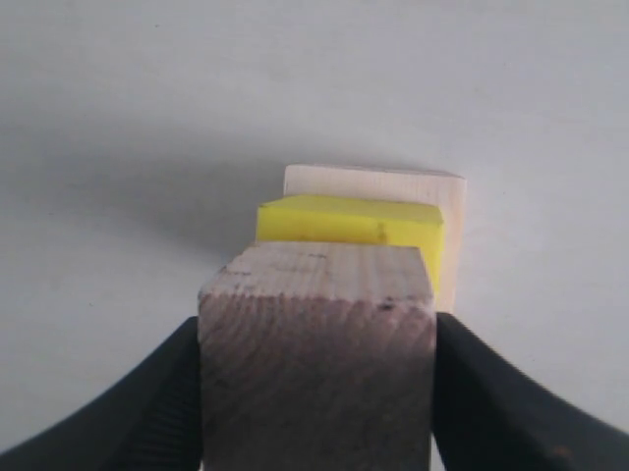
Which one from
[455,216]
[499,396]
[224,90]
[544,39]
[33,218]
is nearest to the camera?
[499,396]

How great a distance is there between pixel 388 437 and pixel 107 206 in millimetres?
285

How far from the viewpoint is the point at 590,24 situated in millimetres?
253

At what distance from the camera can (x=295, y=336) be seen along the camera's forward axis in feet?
0.332

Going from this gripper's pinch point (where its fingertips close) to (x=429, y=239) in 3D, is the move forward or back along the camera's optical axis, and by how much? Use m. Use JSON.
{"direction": "forward", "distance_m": 0.032}

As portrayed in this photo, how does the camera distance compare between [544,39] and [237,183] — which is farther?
[237,183]

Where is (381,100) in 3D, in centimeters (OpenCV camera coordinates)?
(4.0, -6.8, 28.2)

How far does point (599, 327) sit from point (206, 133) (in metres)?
0.255

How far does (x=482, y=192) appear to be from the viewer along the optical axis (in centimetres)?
27.4

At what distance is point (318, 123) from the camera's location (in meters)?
0.292

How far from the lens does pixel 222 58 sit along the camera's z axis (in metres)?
0.302

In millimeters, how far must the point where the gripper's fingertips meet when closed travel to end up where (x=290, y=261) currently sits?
24

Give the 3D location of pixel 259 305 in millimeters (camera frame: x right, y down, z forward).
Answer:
(-11, 19, 101)

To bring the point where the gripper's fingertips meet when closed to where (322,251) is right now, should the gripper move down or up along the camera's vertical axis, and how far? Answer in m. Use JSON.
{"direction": "up", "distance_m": 0.024}

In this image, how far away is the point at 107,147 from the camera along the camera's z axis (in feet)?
1.077

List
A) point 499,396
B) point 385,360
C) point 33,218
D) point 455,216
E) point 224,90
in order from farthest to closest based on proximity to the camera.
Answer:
point 33,218 → point 224,90 → point 455,216 → point 385,360 → point 499,396

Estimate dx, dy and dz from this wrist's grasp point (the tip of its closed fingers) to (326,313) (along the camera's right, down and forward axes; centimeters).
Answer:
(0.1, -1.4, -2.0)

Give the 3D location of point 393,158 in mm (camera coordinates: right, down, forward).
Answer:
(48, -34, 284)

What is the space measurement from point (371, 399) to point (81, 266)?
30.0 cm

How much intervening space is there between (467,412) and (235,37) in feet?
0.870

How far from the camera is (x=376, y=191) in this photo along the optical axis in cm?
20.9

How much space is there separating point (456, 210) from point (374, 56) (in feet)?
0.399

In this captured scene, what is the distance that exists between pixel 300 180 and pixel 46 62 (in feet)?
0.745

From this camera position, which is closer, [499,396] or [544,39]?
[499,396]

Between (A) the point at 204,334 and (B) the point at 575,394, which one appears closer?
(A) the point at 204,334

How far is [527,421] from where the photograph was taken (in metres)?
0.072

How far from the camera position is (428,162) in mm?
279
